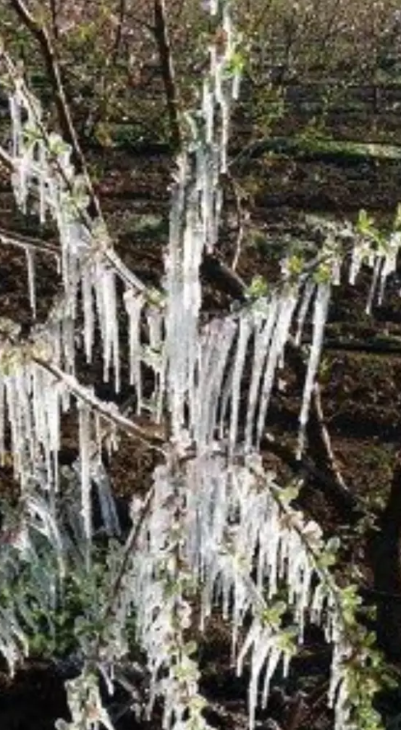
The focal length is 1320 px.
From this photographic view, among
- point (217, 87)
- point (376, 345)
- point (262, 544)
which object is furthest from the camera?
point (376, 345)

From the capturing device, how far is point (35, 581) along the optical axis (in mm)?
3250

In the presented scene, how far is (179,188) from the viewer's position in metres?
2.36

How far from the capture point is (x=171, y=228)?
237cm

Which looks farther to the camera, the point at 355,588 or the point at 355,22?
the point at 355,22

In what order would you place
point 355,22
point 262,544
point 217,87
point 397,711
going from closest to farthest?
point 217,87 < point 262,544 < point 397,711 < point 355,22

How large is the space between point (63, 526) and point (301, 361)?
0.86 metres

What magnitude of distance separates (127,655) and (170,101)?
171cm

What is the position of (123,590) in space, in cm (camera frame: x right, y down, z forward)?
(-17, 50, 295)

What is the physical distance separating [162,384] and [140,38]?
359 inches

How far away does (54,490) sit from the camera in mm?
2886

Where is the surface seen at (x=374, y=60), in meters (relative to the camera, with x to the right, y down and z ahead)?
(2.05, -3.60, 15.68)

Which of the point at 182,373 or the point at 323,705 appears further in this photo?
the point at 323,705

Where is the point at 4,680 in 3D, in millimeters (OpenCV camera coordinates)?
(-613, 986, 4119)

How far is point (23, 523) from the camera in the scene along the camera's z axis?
9.86ft

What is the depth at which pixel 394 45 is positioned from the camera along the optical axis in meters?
18.6

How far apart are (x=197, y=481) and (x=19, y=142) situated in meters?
0.73

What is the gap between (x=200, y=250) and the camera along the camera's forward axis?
7.96ft

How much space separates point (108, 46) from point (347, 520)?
15.3 ft

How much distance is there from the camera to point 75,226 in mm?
2444

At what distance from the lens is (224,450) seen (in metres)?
2.56

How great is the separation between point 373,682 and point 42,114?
1410 mm

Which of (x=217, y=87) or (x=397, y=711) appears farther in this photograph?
(x=397, y=711)
